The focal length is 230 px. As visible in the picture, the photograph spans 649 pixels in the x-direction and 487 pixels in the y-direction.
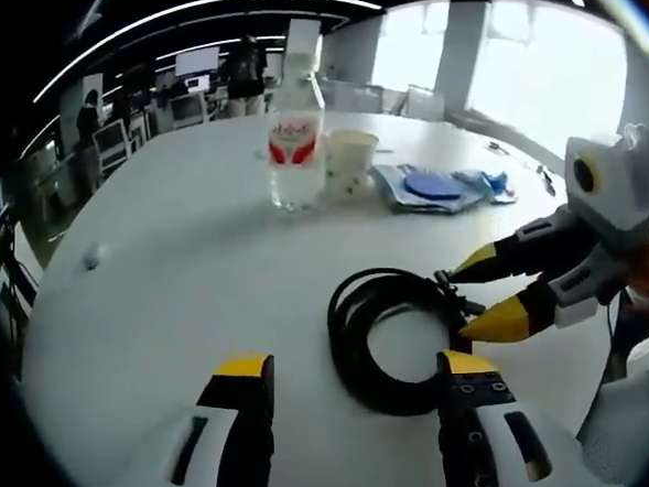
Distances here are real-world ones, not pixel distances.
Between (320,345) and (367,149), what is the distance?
203mm

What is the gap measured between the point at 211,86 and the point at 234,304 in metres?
3.519

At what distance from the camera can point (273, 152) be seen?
21.5cm

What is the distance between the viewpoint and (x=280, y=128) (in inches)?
7.71

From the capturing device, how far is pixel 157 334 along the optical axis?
14.0 centimetres

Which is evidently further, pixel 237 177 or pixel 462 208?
pixel 237 177

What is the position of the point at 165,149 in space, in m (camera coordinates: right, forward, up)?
(-0.473, 0.530, 0.280)

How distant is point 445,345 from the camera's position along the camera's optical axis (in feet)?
0.474

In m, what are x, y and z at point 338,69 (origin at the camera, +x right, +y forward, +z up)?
(0.214, 4.548, 4.235)

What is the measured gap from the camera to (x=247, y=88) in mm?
2027

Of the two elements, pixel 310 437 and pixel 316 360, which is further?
pixel 316 360

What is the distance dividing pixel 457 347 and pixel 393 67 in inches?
171.25

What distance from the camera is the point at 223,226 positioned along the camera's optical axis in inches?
9.66

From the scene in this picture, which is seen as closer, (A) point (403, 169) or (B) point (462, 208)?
(B) point (462, 208)

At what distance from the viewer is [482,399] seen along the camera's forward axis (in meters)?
0.057

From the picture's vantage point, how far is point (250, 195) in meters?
0.299

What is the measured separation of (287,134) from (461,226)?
23.9 centimetres
